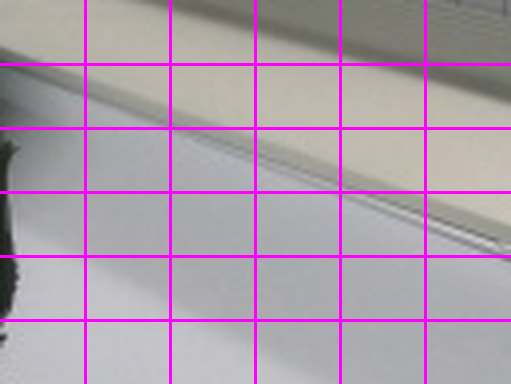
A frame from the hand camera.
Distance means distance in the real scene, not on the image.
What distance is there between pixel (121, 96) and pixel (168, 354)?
It's about 16.1 cm.
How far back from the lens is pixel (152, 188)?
37.0 cm from the camera.
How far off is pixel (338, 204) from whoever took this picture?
35.1 cm or so.
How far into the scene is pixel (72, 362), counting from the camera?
Estimated at 29.5 cm.
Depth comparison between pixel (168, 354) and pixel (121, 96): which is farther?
It would be pixel (121, 96).
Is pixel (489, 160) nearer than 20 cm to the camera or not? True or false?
false
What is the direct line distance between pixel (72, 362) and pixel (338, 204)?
12.2 cm
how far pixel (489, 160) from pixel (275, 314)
11.0 cm
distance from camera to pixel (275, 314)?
About 30.4 cm.
